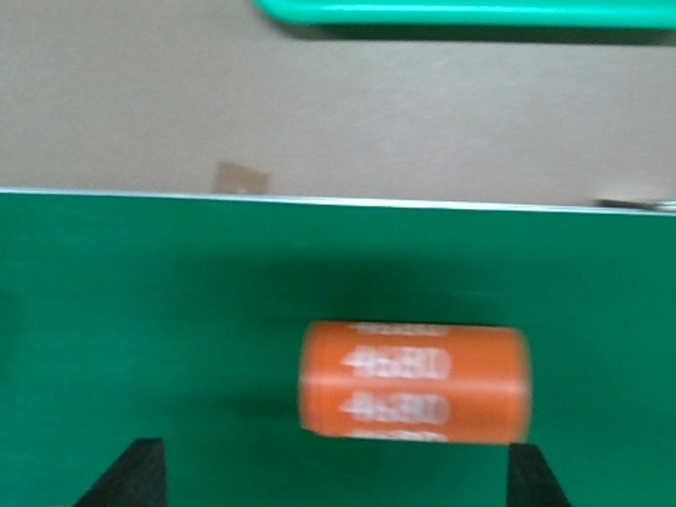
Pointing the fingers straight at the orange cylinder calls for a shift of 26 millimetres right and 10 millimetres up.
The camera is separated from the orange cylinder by 195 millimetres.
